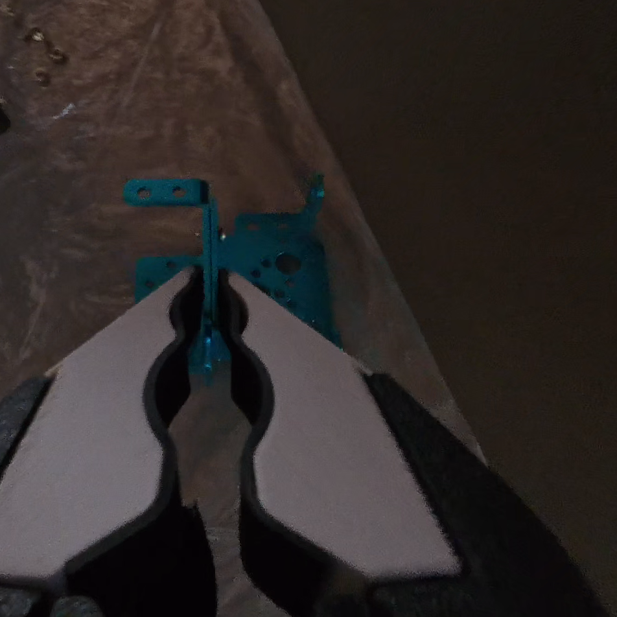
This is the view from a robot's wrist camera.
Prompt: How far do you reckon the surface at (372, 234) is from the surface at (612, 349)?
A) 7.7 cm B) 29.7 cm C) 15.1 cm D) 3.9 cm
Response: A

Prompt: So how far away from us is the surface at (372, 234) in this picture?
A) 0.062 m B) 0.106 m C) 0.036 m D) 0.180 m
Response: D

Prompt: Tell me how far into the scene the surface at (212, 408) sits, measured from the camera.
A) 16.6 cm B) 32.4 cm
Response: A

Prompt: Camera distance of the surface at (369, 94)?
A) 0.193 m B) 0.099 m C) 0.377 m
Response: A

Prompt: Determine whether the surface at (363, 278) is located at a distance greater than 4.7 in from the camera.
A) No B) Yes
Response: B

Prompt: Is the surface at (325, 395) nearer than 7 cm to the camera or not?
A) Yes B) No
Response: B

